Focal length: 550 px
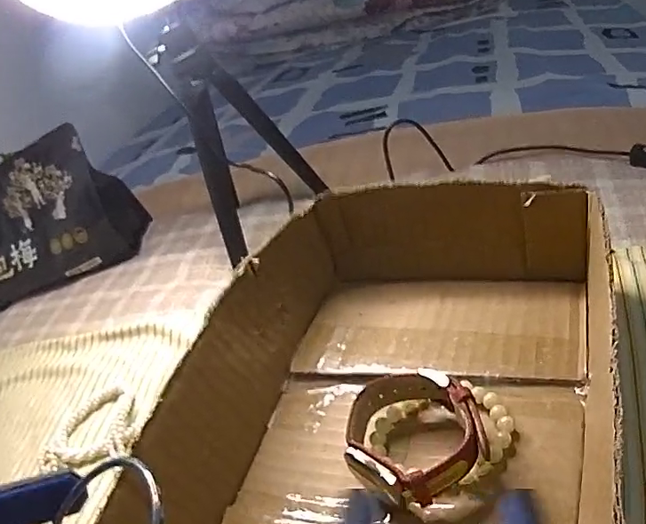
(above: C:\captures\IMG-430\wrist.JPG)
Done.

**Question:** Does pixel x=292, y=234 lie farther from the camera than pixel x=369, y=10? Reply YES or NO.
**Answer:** NO

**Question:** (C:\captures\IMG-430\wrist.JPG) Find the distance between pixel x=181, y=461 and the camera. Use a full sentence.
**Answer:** Measured from the camera, pixel x=181, y=461 is 22.0 centimetres away.

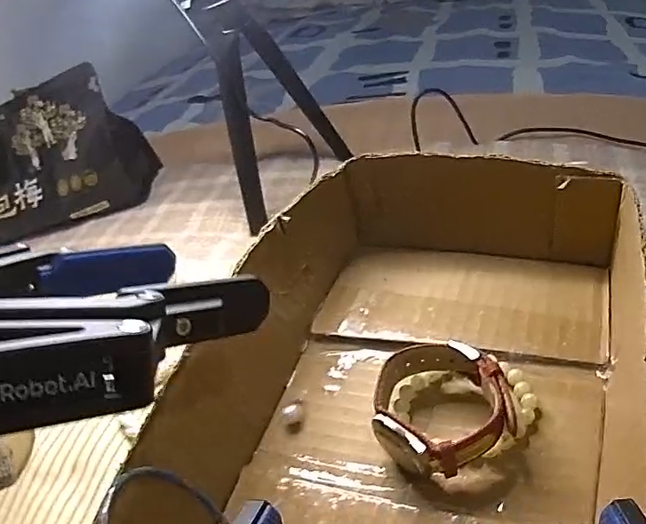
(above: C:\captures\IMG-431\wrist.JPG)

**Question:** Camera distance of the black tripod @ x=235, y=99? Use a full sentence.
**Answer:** The black tripod @ x=235, y=99 appears at a camera distance of 39.4 centimetres.

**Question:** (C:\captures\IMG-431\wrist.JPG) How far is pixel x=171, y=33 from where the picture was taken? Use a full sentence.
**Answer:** Pixel x=171, y=33 sits 113.2 centimetres from the camera.

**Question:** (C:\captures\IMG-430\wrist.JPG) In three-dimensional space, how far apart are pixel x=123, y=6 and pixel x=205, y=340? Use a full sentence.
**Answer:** The actual distance between pixel x=123, y=6 and pixel x=205, y=340 is close to 27.3 centimetres.

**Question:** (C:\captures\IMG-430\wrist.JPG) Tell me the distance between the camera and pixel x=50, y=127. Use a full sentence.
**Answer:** Pixel x=50, y=127 has a depth from the camera of 88.9 centimetres.

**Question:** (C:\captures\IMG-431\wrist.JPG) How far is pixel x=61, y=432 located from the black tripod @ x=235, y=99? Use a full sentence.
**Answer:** The 3D distance between pixel x=61, y=432 and the black tripod @ x=235, y=99 comes to 25.5 centimetres.

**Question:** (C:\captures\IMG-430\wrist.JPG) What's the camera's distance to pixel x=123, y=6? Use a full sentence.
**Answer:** The distance from the camera to pixel x=123, y=6 comes out to 36.2 centimetres.

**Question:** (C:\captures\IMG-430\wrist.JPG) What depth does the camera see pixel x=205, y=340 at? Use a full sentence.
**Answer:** From the look of it, pixel x=205, y=340 is 25.2 centimetres from the camera.

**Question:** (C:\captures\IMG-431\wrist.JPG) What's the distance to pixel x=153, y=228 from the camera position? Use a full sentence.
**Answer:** The range from the camera to pixel x=153, y=228 is 46.0 centimetres.

